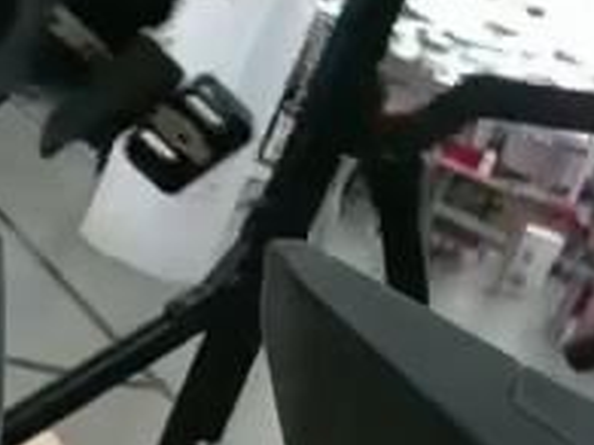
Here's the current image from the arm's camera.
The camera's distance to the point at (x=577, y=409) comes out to 7.5 cm.
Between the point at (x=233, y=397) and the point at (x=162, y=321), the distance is 8.7 cm.
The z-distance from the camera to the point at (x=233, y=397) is 77.5 cm.
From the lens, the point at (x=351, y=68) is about 72.2 cm away.
